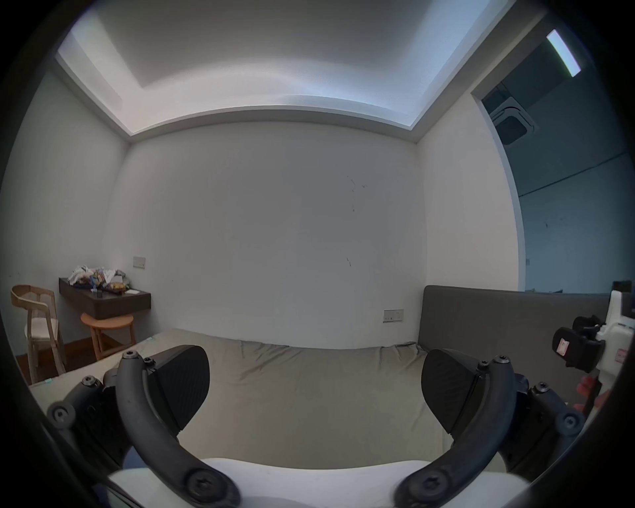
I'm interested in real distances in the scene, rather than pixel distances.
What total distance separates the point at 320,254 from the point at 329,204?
1.235 feet

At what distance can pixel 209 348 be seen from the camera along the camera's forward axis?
0.998m

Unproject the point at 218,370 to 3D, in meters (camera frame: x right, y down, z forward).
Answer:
(-0.517, 0.604, 0.771)

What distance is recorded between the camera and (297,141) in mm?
1391

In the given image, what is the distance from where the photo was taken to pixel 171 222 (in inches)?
48.77

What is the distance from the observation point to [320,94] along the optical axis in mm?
1364

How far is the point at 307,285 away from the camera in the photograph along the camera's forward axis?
4.270 feet

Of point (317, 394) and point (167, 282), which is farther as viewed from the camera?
point (167, 282)

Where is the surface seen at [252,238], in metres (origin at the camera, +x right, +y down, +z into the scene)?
(-0.470, -0.117, 1.294)

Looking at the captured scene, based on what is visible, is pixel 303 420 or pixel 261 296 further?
pixel 261 296

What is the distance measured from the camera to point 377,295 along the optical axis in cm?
133.8

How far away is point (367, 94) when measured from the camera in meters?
1.336

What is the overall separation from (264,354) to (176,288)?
0.864 m

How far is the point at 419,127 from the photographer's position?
127.3cm

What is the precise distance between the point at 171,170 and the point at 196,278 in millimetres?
1039

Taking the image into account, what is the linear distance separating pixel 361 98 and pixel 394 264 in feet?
5.265

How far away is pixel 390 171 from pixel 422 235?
2.009 feet

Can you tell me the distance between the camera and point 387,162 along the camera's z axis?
1449mm

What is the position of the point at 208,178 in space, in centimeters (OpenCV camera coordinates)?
(-89.6, -62.9, 129.7)

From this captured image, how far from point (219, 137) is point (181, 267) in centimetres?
117.3

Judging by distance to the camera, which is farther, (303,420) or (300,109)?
(300,109)

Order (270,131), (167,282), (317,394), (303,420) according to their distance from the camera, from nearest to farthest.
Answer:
1. (303,420)
2. (317,394)
3. (167,282)
4. (270,131)

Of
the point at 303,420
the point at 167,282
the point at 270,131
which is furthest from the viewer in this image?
the point at 270,131
